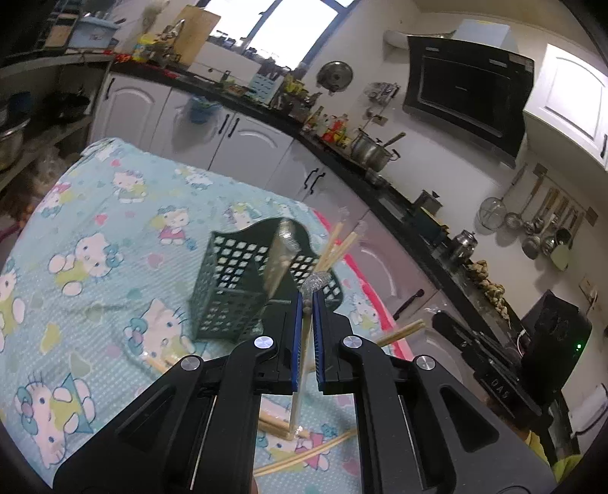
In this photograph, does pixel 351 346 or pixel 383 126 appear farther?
pixel 383 126

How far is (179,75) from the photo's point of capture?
108.3cm

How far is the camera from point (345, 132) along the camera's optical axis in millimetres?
1654

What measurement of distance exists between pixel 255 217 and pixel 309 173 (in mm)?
708

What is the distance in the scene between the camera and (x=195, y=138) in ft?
3.810

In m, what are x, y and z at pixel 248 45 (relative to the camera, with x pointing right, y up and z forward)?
(-0.433, 1.553, 1.327)

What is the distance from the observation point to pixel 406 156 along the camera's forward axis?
4.488 ft

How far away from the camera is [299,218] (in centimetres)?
72.4

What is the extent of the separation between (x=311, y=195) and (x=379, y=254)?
1.693ft

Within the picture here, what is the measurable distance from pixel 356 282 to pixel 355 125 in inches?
64.77

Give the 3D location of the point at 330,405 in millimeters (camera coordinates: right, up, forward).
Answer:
(39, -235, 277)

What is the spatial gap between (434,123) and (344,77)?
0.910m

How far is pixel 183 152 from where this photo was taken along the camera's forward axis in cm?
118.7

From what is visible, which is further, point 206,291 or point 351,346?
point 206,291

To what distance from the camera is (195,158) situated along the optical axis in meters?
1.247

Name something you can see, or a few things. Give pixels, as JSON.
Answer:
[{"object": "bench", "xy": [95, 213]}, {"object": "dark green basket", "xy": [232, 289]}]

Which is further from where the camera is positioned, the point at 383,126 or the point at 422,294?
the point at 383,126

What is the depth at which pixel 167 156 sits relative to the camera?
1161 mm
